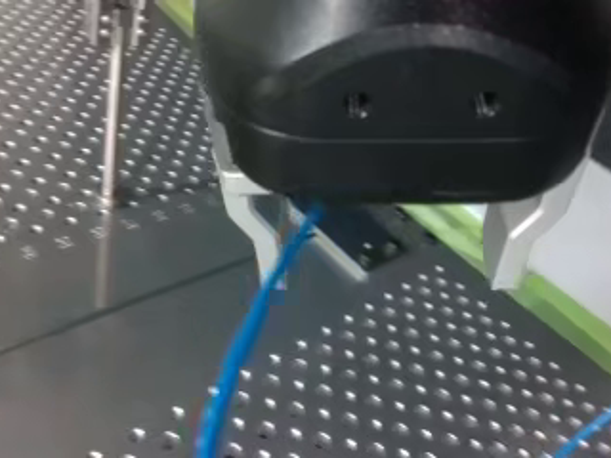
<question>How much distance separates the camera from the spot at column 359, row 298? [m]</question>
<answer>0.37 m</answer>
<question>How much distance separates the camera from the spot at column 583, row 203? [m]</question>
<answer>0.56 m</answer>
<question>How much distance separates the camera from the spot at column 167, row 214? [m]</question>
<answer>0.38 m</answer>
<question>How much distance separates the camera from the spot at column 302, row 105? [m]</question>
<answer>0.08 m</answer>
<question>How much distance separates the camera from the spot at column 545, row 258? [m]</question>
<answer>0.47 m</answer>
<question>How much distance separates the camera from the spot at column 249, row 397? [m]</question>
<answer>0.29 m</answer>
